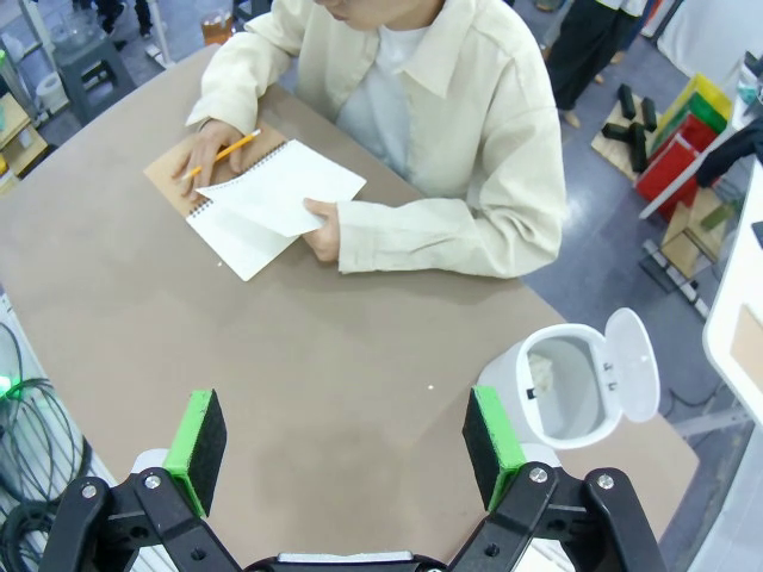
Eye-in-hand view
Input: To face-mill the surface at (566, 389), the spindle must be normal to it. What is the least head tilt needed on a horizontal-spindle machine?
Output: 3°
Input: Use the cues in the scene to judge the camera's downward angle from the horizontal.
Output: 67°
